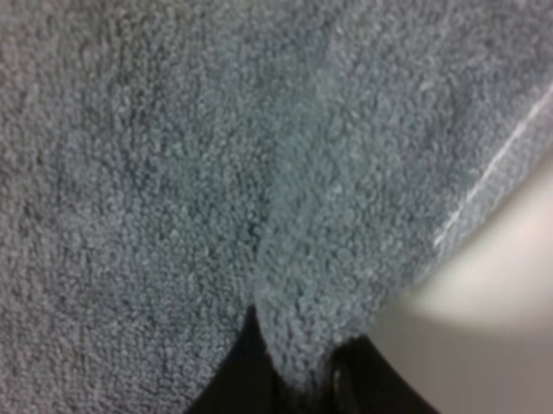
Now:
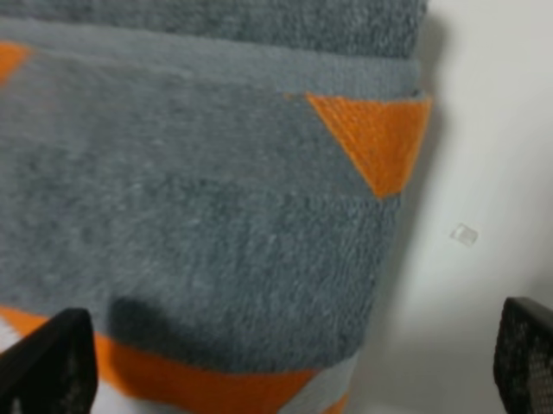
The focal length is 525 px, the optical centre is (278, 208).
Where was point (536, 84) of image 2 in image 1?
out of view
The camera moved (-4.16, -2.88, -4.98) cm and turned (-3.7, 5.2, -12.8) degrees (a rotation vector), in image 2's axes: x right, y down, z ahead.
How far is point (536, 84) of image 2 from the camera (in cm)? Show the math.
Same point in image 1: out of view, so can't triangulate
Depth by eye ≈ 13.8 cm
